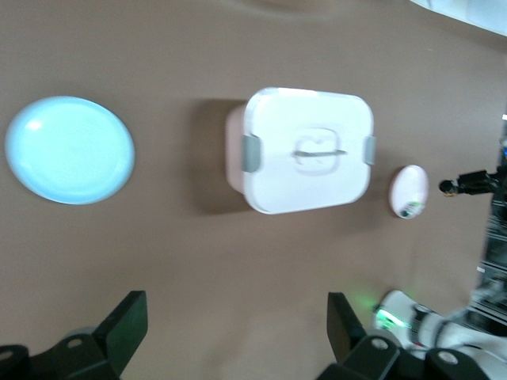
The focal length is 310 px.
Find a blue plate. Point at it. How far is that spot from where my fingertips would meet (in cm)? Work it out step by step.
Where the fingertips would meet: pixel (236, 309), depth ~ 16.4 cm
Blue plate: pixel (69, 150), depth ~ 54.1 cm
Forward = object depth - fingertip depth = 54.1 - 16.4 = 37.7 cm
Right of the fingertips ~ -32.1 cm
Down from the fingertips ~ -13.9 cm
Distance = sqrt(forward**2 + right**2 + down**2) = sqrt(37.7**2 + (-32.1)**2 + (-13.9)**2) = 51.4 cm
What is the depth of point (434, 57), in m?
1.019
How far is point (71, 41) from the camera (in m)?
0.521
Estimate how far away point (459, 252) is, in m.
1.335
